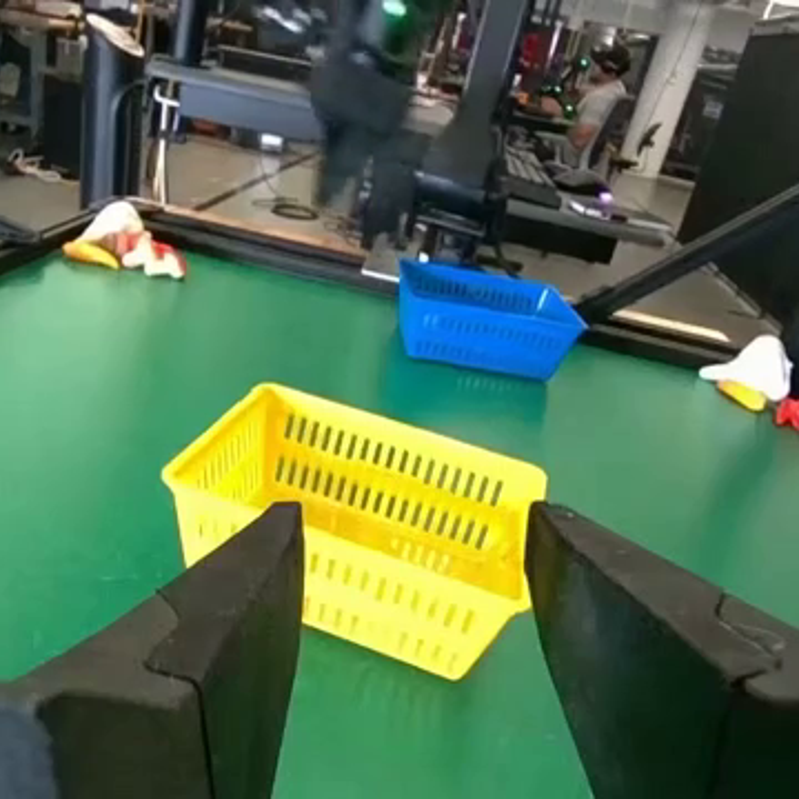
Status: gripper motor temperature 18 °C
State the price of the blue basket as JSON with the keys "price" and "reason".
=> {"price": null, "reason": "The price can't be told from the photo."}
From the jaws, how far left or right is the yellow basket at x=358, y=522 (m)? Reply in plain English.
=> Estimate: 0.008 metres left.
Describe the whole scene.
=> Two plastic baskets with slotted sides sit on a green work surface, with black gripper fingers in the foreground. Small groups of white, red and yellow-orange items lie near the left and right edges. Behind the table is a cluttered workshop with robotic equipment and a seated person.
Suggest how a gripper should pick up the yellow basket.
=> Pinch one rim gently, lift slowly.
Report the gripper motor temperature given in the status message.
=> 18 °C
